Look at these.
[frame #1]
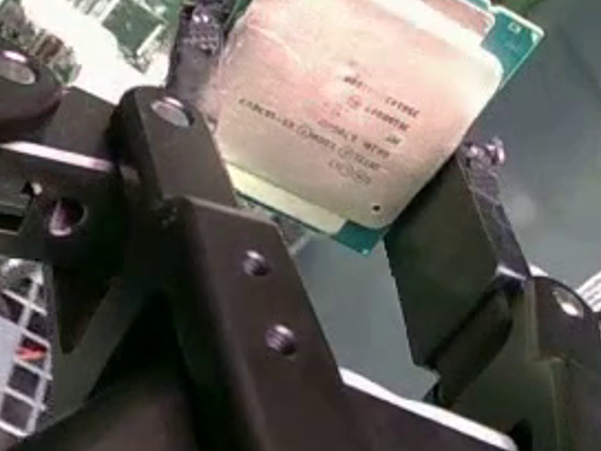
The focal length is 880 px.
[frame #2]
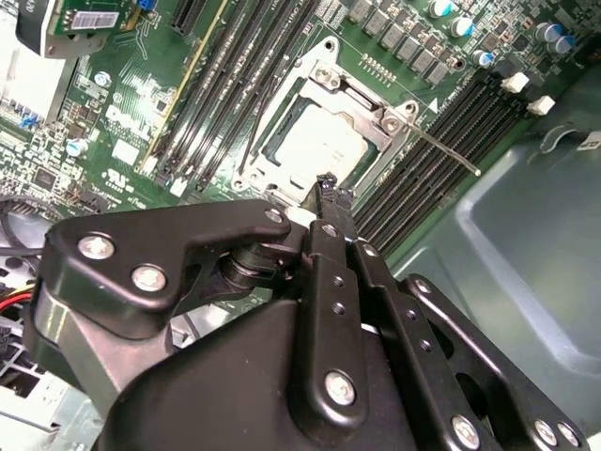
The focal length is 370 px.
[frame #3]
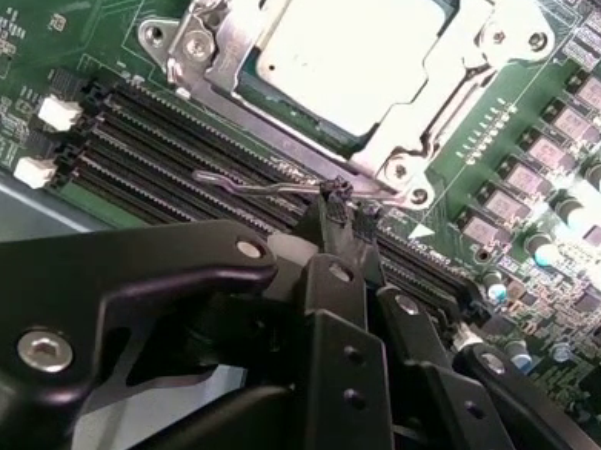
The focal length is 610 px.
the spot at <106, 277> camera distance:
3.4 inches.
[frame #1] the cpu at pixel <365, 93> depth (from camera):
5.7 inches.
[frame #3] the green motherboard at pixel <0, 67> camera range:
7.1 inches.
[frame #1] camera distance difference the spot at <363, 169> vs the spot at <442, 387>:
0.9 inches.
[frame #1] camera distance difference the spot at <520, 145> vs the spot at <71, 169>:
5.1 inches.
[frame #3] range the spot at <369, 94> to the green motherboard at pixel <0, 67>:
4.3 inches.
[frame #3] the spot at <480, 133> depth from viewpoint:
7.4 inches.
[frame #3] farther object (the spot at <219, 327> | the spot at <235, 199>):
The spot at <235, 199>.
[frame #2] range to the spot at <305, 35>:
7.4 inches.
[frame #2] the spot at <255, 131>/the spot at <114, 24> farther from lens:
The spot at <255, 131>.
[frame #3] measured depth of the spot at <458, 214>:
7.9 inches.
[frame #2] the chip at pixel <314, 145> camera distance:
8.3 inches.
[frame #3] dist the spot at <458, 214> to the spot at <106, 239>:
5.2 inches.
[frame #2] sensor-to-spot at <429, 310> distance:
4.4 inches.
